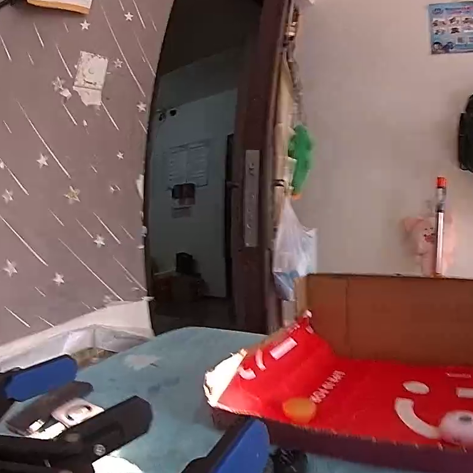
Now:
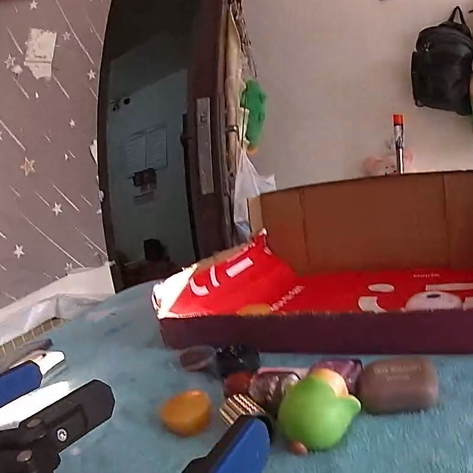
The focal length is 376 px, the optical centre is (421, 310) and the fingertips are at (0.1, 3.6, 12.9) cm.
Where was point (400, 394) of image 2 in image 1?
out of view
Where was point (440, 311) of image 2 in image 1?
[470, 447]
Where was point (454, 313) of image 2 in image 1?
out of view
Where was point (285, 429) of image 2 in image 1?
out of view
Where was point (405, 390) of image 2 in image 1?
out of view
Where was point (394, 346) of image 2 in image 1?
[427, 468]
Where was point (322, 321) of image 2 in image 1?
[368, 444]
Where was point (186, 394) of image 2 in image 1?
out of view
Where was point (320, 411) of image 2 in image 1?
out of view
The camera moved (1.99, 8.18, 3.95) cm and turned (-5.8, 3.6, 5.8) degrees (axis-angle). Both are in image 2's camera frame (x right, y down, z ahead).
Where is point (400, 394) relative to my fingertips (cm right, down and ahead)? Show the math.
Same point in image 1: out of view, so can't triangulate
Estimated depth ≈ 22.0 cm
Right of the camera = (x − centre x) × depth ÷ focal length = (400 − 421) × 22.0 ÷ 376 = -1.2 cm
Down from the camera = (y − centre y) × depth ÷ focal length = (394 − 310) × 22.0 ÷ 376 = 4.9 cm
From the fingertips = (right, down, depth) − fingertips = (-1.2, 4.9, 22.0) − (0.1, 3.6, 12.9) = (-1.3, 1.3, 9.1) cm
Between the fingers? no
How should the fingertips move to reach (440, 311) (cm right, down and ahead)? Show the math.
Same point in image 1: (470, 447)
Lens distortion: too large to triangulate
Estimated depth ≈ 26.7 cm
Right of the camera = (x − centre x) × depth ÷ focal length = (440 − 421) × 26.7 ÷ 376 = 1.3 cm
Down from the camera = (y − centre y) × depth ÷ focal length = (311 − 310) × 26.7 ÷ 376 = 0.1 cm
From the fingertips = (right, down, depth) − fingertips = (1.3, 0.1, 26.7) − (0.1, 3.6, 12.9) = (1.2, -3.5, 13.8) cm
Between the fingers? no
